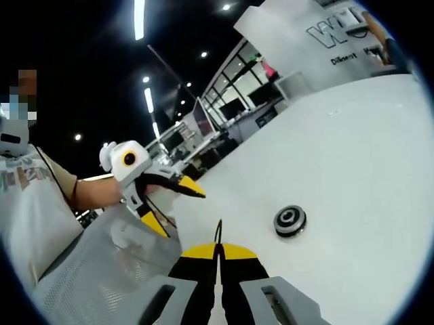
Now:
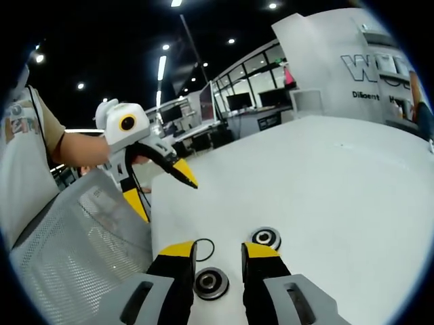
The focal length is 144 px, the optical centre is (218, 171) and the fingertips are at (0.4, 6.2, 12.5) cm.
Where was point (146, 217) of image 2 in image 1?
[165, 234]
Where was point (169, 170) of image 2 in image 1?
[177, 189]
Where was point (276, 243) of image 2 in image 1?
[300, 220]
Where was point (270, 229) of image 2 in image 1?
[293, 207]
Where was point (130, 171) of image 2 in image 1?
[144, 199]
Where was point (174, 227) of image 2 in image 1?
[198, 236]
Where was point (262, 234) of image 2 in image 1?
[285, 214]
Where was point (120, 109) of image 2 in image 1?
[119, 149]
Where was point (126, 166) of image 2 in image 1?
[139, 196]
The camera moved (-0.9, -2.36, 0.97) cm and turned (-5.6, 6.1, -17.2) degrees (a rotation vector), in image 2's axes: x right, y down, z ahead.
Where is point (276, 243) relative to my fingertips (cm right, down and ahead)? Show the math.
In image 1: (300, 220)
Lens distortion: too large to triangulate
Depth ≈ 14.9 cm
Right of the camera ≈ 7.0 cm
Down from the camera ≈ 8.7 cm
Offset = (right, down, depth) - fingertips = (7.0, 8.7, 14.9) - (0.4, 6.2, 12.5) = (6.6, 2.5, 2.4) cm
Would closing now pinch that exact spot? no
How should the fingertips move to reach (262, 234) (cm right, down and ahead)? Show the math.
In image 1: (285, 214)
Lens distortion: large, but it mostly cancels out here
Corrected for the turn = (285, 214) rotated by (5.6, -6.1, 17.2) degrees = (253, 212)
Parallax in y = 212 - 234 = -22 px
Pixels from centre = 212 - 171 = 41 px
Depth = (focal length * move down - pixels from centre * move ahead) / parallax = (144 * (-2.36) - 41 * 0.97) / (-22) = (-339.84 - 39.77) / (-22) = -379.61 / (-22) = 17.3 cm
Right of the camera ≈ 5.8 cm
Down from the camera ≈ 8.4 cm
Offset = (right, down, depth) - fingertips = (5.8, 8.4, 17.3) - (0.4, 6.2, 12.5) = (5.4, 2.2, 4.8) cm
Would closing now pinch that exact spot? no
